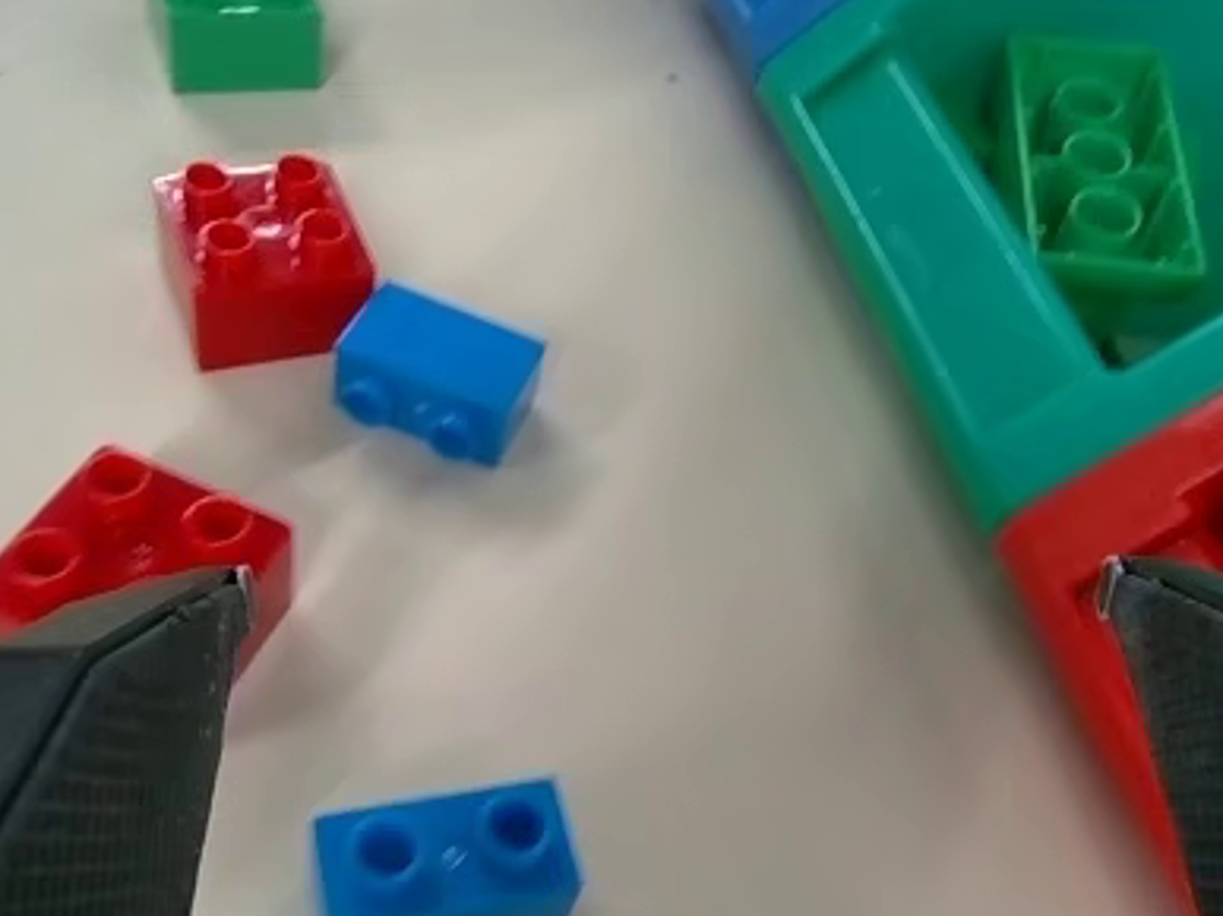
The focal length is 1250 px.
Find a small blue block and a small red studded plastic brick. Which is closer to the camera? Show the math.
Small blue block: pixel (437, 876), depth ~ 16.1 cm
Small red studded plastic brick: pixel (270, 266), depth ~ 22.2 cm
Depths: 16.1 < 22.2
Closer: small blue block
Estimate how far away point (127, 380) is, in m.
0.23
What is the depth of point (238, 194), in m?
0.23
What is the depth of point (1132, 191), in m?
0.24
